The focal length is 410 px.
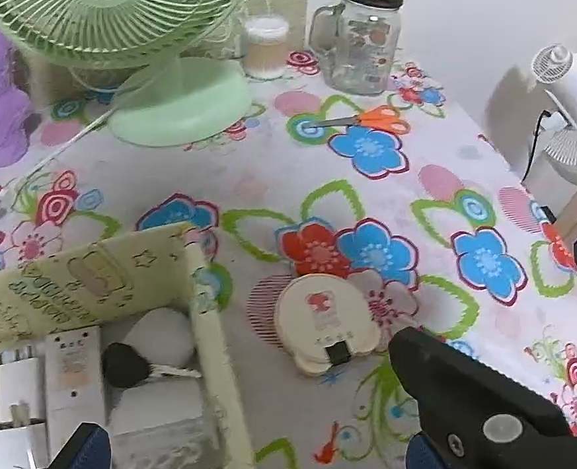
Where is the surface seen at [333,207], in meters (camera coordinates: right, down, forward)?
(0.042, -0.026, 0.380)

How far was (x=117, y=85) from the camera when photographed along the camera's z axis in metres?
0.493

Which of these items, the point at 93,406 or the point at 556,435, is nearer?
the point at 556,435

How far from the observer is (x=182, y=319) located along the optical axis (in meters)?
0.274

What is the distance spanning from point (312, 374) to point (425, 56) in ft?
2.010

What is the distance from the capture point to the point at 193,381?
232 millimetres

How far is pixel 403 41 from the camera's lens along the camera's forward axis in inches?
24.25

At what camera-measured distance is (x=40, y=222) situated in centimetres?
35.9

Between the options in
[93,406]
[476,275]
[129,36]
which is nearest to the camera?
[93,406]

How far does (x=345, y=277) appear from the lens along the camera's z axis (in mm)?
332

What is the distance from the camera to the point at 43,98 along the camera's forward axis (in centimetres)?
47.2

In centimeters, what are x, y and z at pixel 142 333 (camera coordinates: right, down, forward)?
(-10.2, 6.7, 26.4)

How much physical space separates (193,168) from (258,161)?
0.217 ft

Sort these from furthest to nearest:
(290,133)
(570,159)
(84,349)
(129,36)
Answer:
(570,159)
(290,133)
(129,36)
(84,349)

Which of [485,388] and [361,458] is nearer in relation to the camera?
[485,388]

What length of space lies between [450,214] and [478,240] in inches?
1.50

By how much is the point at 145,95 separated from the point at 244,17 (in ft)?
0.611

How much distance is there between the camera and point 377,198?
39.0 cm

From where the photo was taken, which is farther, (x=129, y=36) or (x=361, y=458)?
(x=129, y=36)

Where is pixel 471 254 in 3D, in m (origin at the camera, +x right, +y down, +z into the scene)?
(0.174, 0.013, 0.359)

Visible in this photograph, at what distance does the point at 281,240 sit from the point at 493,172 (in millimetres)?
275

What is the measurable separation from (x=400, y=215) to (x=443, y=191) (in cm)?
6.7

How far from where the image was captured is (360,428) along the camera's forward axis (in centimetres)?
26.0
